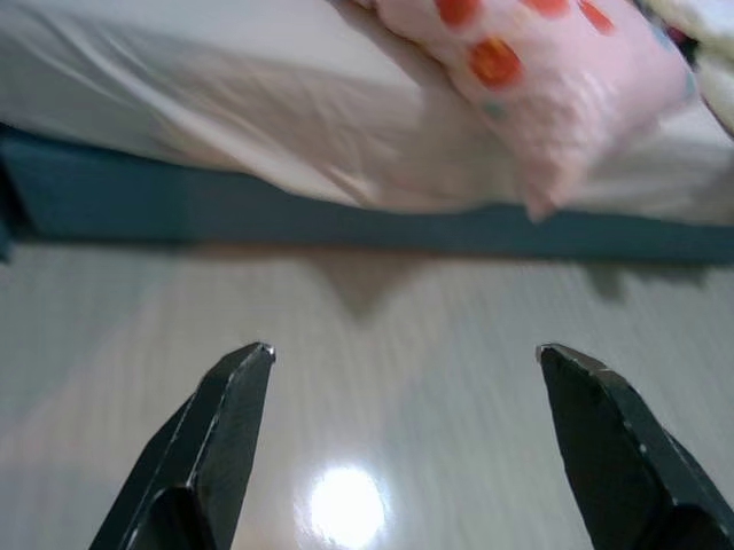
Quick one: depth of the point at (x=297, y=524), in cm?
Around 68.5 centimetres.

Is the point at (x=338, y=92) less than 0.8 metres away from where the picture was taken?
Yes

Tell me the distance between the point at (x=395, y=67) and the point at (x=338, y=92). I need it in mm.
Best guess: 98 millimetres.

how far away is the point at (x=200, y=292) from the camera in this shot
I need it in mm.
Depth: 834 millimetres.

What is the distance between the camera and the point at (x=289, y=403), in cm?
Estimated at 77.3 centimetres.

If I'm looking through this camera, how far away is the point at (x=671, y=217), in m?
It's roughly 0.978 metres from the lens.

